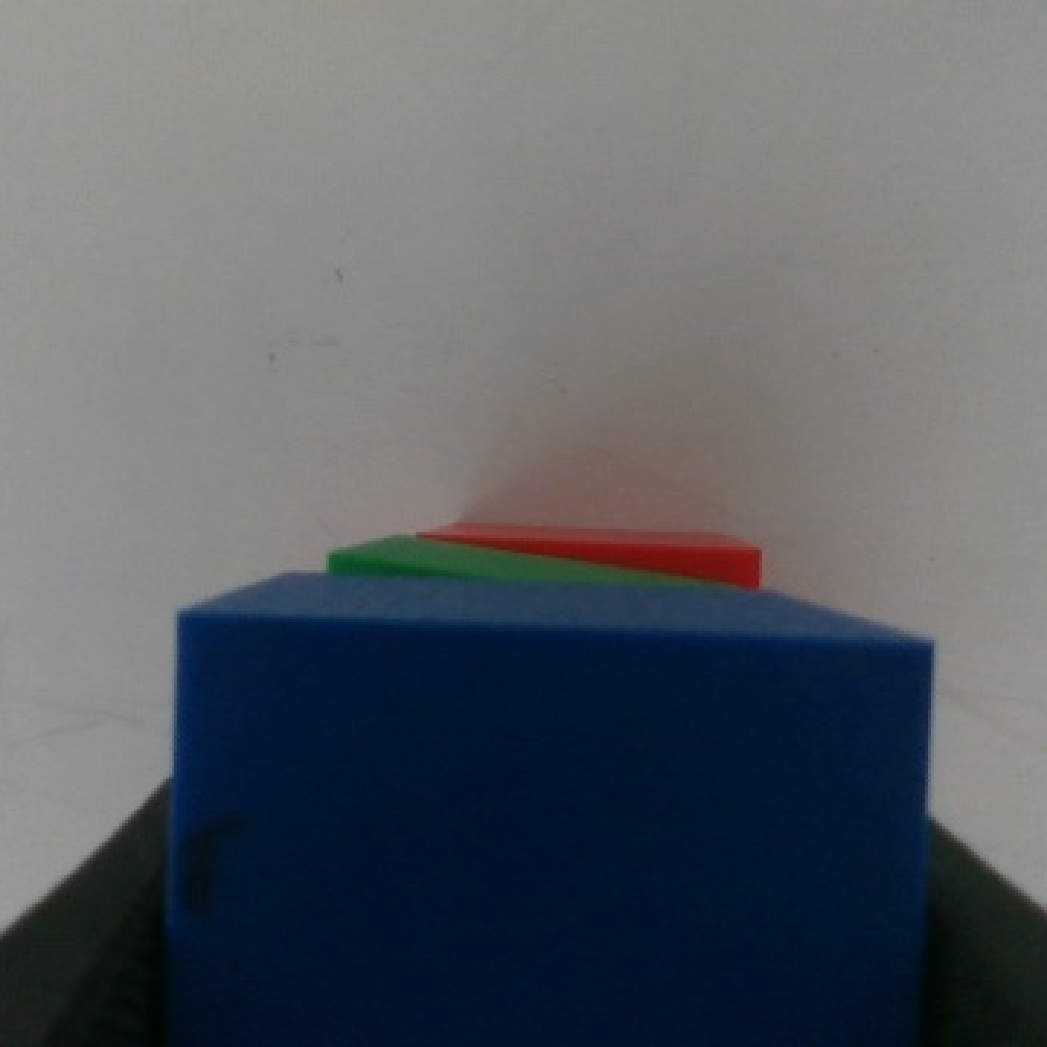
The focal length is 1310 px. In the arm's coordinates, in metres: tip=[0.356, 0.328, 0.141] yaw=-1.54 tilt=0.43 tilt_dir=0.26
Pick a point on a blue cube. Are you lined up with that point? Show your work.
Blue cube: at (554, 801)
Going straight down, the gripper lands at: (509, 885)
Error right in the picture ≈ 0.005 m
Error up in the picture ≈ 0.011 m
Picture right, in the arm's axes = (cos(yaw), sin(yaw)) = (cos(-1.54), sin(-1.54)) = (0.031, -1.000)
Picture up, in the arm's axes = (-sin(yaw), cos(yaw)) = (1.000, 0.031)
Move = error right × picture right + error up × picture up = 0.005 × (0.031, -1.000) + 0.011 × (1.000, 0.031) = (0.011, -0.005) m
Goal = tip + move = (0.356, 0.328) + (0.011, -0.005) = (0.367, 0.323) m
Length of the move = √(0.011² + (-0.005)²) = 0.012 m
Lined up (within 0.02 m)? 0.012 < 0.02, so yes
